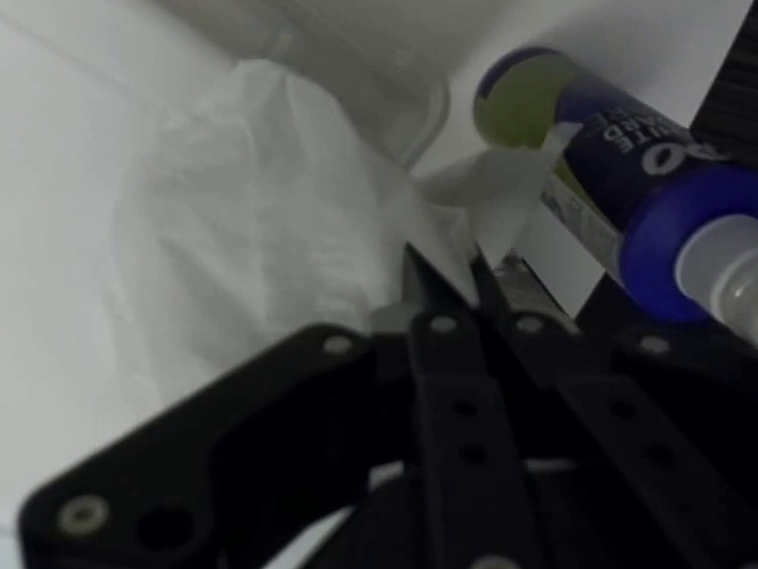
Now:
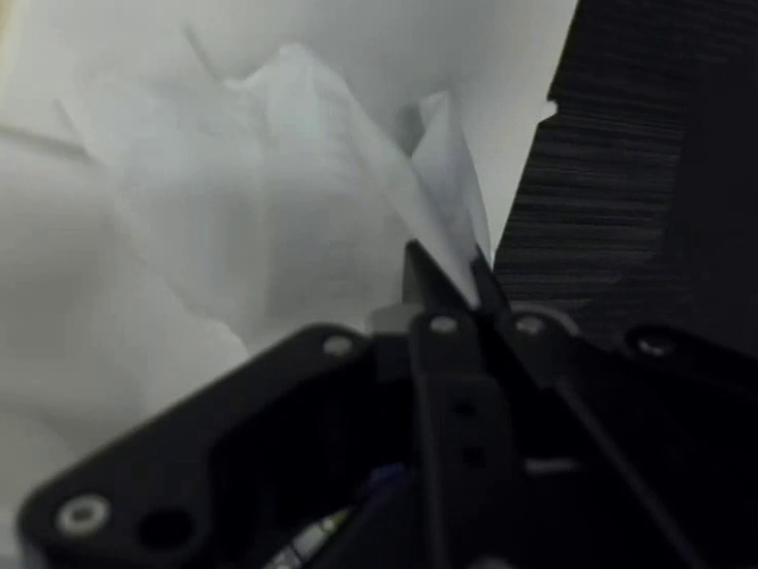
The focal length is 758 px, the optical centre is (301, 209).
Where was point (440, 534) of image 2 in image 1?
on the gripper
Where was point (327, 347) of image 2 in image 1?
on the gripper
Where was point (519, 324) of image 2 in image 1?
on the gripper
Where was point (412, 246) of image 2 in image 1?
on the gripper
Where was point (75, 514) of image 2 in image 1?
on the gripper
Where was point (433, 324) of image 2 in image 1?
on the gripper
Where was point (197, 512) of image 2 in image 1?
on the gripper
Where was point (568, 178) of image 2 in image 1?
out of view
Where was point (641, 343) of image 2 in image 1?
on the gripper
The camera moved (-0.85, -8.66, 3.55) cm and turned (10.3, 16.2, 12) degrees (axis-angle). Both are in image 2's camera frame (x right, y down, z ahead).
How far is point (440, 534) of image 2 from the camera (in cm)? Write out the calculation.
Same point in image 1: it moves with the camera, so can't triangulate
Estimated depth ≈ 7.4 cm
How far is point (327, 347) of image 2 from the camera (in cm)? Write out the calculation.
Same point in image 1: it moves with the camera, so can't triangulate
Estimated depth ≈ 11.8 cm
